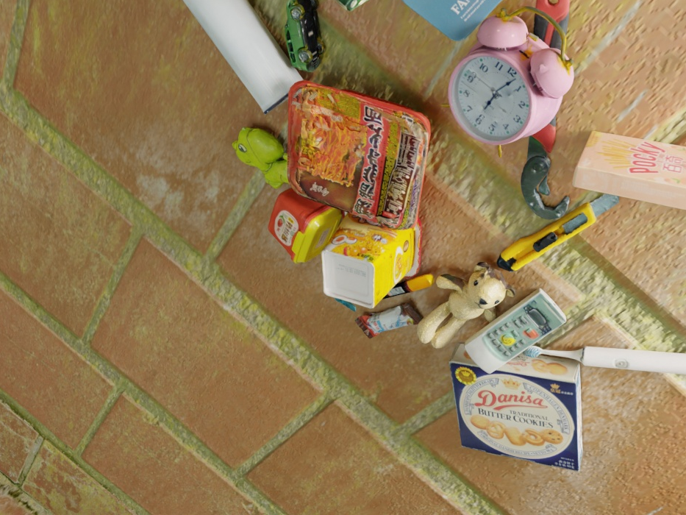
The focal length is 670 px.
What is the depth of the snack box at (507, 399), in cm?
98.5
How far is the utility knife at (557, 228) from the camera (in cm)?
82.0
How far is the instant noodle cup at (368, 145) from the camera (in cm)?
84.0
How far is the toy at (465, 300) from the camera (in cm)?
91.6
